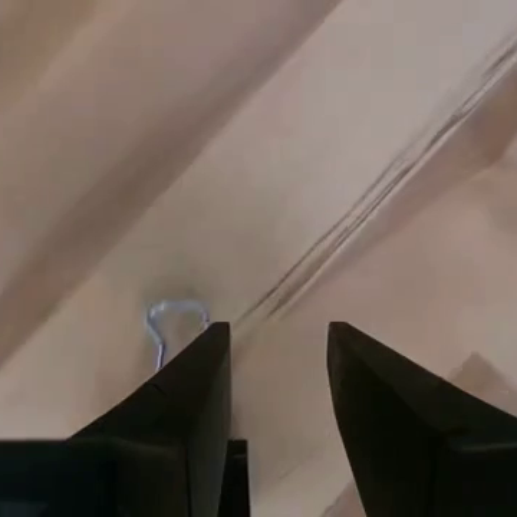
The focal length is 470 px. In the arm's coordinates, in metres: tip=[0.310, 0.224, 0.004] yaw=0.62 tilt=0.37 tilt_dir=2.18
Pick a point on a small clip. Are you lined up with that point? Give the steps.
Small clip: pixel (171, 323)
Spot straight below the gripper: (284, 333)
Gap right in the image ≈ -0.028 m
Gap up in the image ≈ 0.003 m
Image right, in the arm's axes = (cos(yaw), sin(yaw)) = (cos(0.62), sin(0.62)) = (0.814, 0.581)
Image up, in the arm's axes = (-sin(yaw), cos(yaw)) = (-0.581, 0.814)
Move = gap right × image right + gap up × image up = -0.028 × (0.814, 0.581) + 0.003 × (-0.581, 0.814) = (-0.025, -0.014) m
New position = tip + move = (0.310, 0.224) + (-0.025, -0.014) = (0.285, 0.210) m
Length of the move = √((-0.025)² + (-0.014)²) = 0.029 m
Lined up (within 0.02 m)? 0.029 ≥ 0.02, so no
